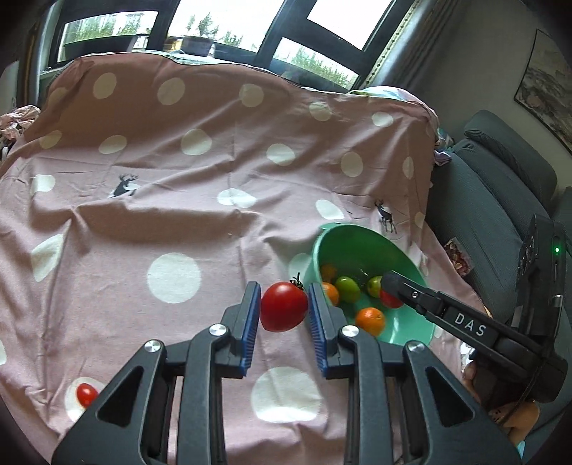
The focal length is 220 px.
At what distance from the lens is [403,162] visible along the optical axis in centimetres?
55.5

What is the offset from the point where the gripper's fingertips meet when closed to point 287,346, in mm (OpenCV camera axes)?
(1, 79, 72)

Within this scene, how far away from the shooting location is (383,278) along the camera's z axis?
171 mm

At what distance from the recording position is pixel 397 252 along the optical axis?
0.325 meters

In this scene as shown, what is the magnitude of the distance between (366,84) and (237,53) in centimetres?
74.7

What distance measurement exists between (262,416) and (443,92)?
62.17 inches

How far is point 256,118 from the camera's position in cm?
48.0

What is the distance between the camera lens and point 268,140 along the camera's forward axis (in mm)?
492

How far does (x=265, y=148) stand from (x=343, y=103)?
0.297m

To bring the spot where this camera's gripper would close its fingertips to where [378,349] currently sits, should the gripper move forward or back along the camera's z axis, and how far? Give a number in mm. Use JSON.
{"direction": "back", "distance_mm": 64}

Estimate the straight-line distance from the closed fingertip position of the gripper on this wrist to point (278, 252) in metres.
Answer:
0.165

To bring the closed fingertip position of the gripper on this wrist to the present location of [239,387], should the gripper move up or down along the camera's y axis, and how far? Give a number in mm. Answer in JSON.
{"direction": "down", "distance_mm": 118}

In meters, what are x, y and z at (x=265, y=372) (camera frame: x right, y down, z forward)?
(-0.022, 0.140, 0.190)

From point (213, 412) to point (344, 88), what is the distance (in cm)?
162.0

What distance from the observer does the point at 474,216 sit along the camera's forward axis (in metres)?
0.561

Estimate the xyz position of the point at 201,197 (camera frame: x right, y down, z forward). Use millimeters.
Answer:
(-137, -58, 330)

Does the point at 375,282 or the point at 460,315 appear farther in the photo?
the point at 375,282

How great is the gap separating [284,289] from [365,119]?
62.8 cm

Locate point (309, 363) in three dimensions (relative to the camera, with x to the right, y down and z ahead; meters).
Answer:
(0.023, 0.130, 0.193)

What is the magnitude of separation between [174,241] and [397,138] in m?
0.620

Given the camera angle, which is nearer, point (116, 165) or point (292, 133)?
point (116, 165)

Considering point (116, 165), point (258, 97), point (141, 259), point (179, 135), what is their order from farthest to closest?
point (258, 97) > point (179, 135) > point (116, 165) > point (141, 259)

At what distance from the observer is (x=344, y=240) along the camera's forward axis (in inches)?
12.62

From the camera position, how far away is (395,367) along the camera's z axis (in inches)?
2.51

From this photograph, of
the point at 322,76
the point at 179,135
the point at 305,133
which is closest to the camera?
the point at 179,135

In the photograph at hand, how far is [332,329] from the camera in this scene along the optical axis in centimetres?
8.2
